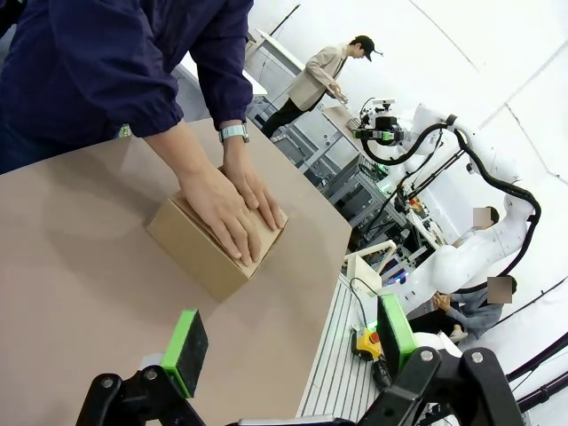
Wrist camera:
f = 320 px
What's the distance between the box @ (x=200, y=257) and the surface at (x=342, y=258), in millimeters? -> around 546 mm
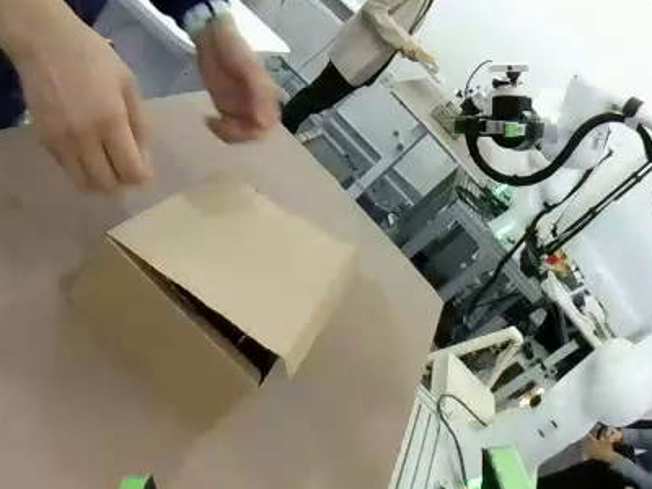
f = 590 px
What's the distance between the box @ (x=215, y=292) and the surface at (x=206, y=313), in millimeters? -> around 23 mm
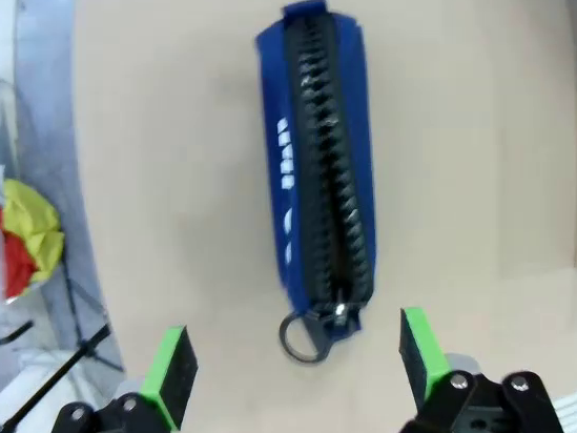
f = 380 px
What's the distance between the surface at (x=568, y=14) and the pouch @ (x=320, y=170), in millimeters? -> around 331 mm
